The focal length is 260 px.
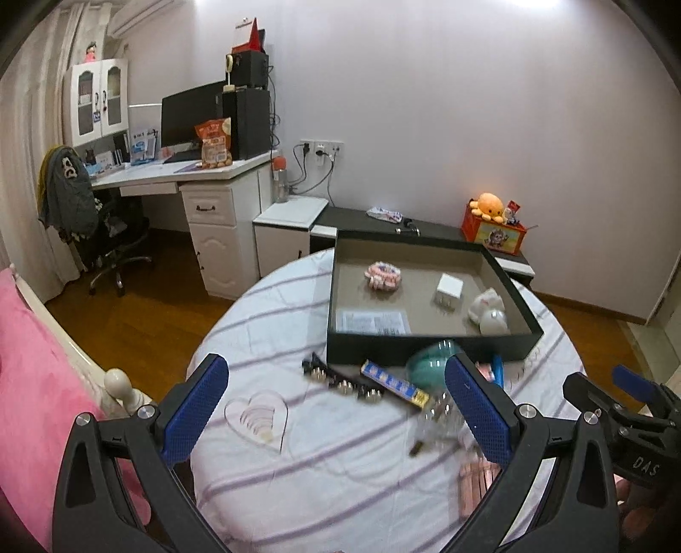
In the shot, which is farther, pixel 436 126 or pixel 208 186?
pixel 436 126

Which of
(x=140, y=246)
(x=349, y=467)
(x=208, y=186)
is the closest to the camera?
(x=349, y=467)

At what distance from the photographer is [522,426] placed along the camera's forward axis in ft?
0.181

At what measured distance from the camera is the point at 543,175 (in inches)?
42.10

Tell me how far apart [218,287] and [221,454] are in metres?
1.303

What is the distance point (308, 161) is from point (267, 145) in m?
0.255

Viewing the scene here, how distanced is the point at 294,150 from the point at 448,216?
0.968 metres

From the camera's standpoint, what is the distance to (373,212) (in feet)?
4.605

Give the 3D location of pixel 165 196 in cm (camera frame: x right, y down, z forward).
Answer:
(-137.6, -68.8, 174.4)

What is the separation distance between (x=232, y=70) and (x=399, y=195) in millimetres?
1122

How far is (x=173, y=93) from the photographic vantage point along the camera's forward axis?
48.02 inches

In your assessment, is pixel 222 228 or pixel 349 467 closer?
pixel 349 467

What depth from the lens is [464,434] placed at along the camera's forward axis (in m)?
0.204

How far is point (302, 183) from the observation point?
147.5 cm

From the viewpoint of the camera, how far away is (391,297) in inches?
15.17

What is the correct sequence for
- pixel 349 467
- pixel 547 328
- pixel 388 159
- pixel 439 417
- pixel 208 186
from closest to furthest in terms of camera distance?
pixel 349 467 → pixel 439 417 → pixel 547 328 → pixel 208 186 → pixel 388 159

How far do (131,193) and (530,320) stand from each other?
5.619 feet

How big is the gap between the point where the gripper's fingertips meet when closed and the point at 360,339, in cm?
13.4

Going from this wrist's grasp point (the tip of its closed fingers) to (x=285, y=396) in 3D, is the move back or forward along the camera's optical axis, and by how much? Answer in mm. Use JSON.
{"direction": "forward", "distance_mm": 116}

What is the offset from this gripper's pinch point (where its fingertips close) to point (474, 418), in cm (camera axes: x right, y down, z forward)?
(5.1, 1.5, -5.5)

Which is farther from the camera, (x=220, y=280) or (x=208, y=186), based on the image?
(x=220, y=280)

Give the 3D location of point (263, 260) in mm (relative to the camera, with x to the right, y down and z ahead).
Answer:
(-380, -106, 1386)

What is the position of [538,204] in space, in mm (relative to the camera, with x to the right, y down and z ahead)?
(1231, -458, 1176)

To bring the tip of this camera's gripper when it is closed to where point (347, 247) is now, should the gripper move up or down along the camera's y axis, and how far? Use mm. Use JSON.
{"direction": "up", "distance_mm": 92}

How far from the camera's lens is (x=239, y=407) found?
230 mm

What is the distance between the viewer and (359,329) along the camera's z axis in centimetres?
28.9

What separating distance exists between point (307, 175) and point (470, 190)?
940mm
